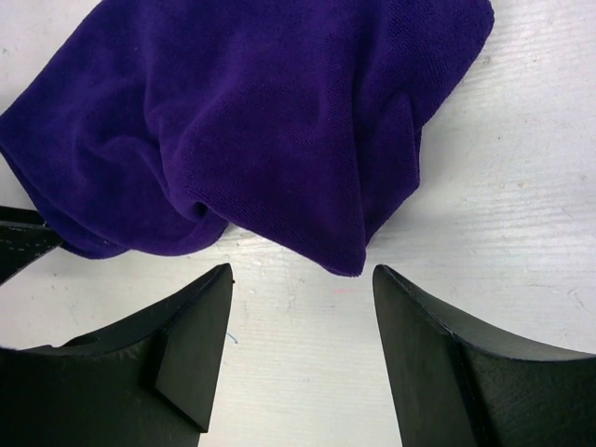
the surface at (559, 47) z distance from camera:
6.7 in
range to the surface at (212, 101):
7.3 in
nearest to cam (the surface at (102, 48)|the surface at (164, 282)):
the surface at (102, 48)
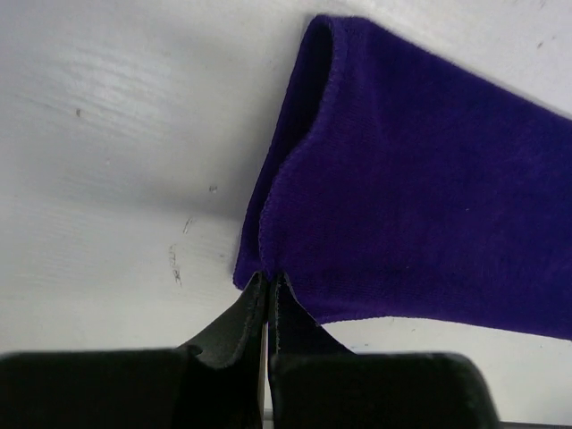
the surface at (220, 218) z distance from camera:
6.8 in
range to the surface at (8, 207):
5.9 in
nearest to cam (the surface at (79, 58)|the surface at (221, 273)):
the surface at (79, 58)
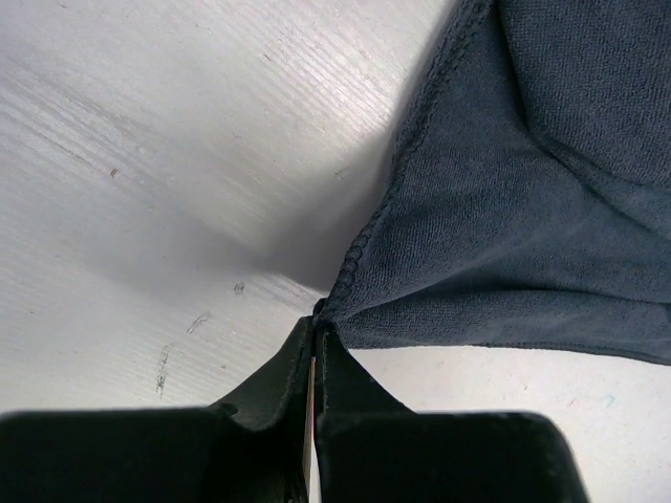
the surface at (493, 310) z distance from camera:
7.2 in
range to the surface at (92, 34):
4.6 in
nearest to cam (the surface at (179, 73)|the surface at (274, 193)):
the surface at (179, 73)
